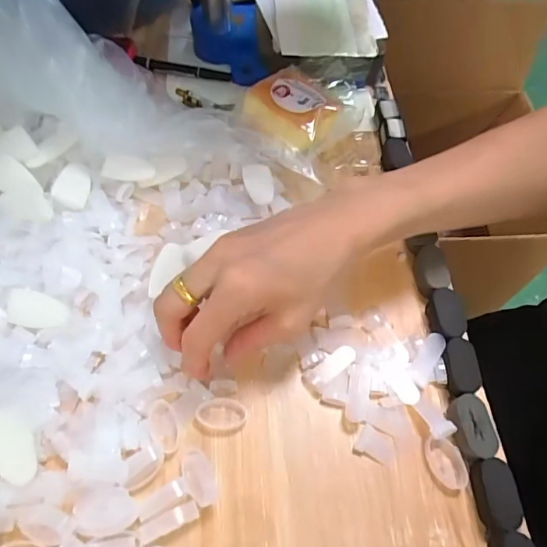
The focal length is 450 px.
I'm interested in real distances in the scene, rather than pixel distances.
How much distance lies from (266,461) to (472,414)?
132mm

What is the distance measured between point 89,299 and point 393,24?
0.749m

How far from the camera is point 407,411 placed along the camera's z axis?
0.294 m

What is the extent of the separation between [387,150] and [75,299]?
0.291 metres

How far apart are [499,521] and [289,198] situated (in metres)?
0.268

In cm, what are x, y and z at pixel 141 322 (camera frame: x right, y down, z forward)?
(-9.1, 3.4, 30.9)

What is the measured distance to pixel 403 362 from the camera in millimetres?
313

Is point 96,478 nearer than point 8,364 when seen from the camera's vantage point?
Yes

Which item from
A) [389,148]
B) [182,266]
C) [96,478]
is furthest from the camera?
[389,148]

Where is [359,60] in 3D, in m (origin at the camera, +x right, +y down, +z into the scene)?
(0.083, -0.207, 0.433)

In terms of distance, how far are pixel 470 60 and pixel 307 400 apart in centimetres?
89.3

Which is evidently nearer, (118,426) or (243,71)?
(118,426)

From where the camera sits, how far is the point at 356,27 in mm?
448

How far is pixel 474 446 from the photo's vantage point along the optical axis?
0.273 metres

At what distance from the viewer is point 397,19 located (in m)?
0.787

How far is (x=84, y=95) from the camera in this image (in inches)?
13.28

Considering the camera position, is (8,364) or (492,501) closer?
(492,501)

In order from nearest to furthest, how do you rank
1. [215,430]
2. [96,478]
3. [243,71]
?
1. [96,478]
2. [215,430]
3. [243,71]

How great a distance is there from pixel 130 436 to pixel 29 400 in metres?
0.067

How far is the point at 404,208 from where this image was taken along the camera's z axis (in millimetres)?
275

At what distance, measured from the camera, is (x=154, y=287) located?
12.21 inches

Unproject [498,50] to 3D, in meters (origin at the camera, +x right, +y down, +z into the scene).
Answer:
(0.462, -0.459, 0.917)

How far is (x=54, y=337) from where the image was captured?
301 millimetres
